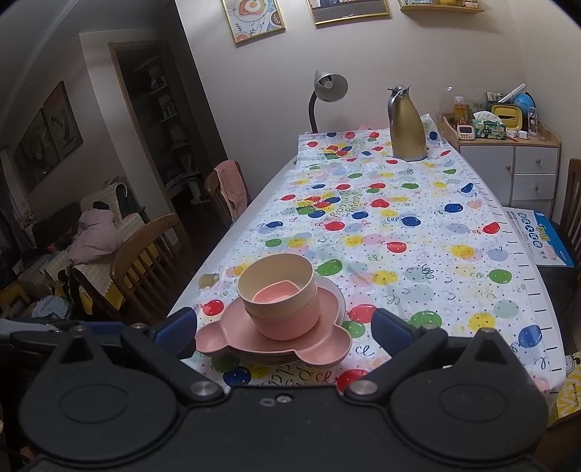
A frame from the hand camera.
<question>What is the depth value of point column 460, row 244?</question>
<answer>47.6 cm.</answer>
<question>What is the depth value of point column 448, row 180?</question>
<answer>69.7 cm.</answer>
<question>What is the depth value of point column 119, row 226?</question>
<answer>177.1 cm.</answer>
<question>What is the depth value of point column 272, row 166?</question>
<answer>156.4 cm.</answer>
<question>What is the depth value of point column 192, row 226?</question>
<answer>292.3 cm.</answer>
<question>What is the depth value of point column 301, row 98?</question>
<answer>128.4 cm.</answer>
